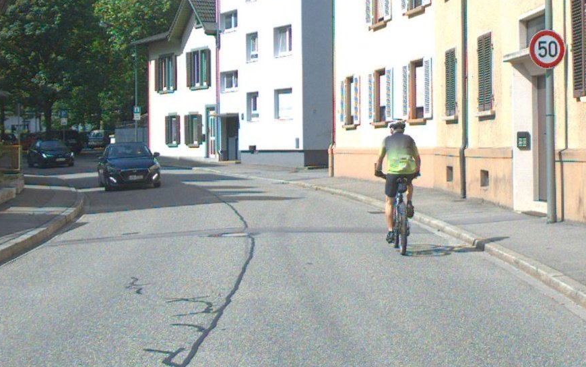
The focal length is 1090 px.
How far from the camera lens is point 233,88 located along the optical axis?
56.3 meters

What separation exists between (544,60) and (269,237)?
201 inches

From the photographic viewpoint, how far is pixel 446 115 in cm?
2672

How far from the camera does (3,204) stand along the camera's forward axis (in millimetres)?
25872

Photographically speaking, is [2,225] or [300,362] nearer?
[300,362]

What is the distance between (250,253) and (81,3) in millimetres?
65881

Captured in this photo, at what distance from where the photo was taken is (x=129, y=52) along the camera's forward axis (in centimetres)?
7427

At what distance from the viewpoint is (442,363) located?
747cm

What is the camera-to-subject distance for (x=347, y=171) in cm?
3668

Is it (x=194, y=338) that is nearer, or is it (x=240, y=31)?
(x=194, y=338)

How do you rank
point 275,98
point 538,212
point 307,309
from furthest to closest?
point 275,98 > point 538,212 > point 307,309

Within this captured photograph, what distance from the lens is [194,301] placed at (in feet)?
34.3

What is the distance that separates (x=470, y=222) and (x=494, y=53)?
4.77 metres

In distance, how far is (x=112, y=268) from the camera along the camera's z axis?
1394 centimetres

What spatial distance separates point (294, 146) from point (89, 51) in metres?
32.0

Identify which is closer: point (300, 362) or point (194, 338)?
point (300, 362)

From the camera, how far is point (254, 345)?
806 cm

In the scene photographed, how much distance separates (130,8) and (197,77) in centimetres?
1488

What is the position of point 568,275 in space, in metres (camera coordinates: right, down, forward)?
(2.88, 0.92, 11.26)

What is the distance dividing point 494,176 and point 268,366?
15008 mm

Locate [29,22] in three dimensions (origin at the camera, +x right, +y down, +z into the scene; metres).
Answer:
(-18.51, -10.79, 77.68)

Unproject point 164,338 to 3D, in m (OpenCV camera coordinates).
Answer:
(-1.00, 1.14, 8.59)

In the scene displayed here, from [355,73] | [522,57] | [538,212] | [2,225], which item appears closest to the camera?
[522,57]
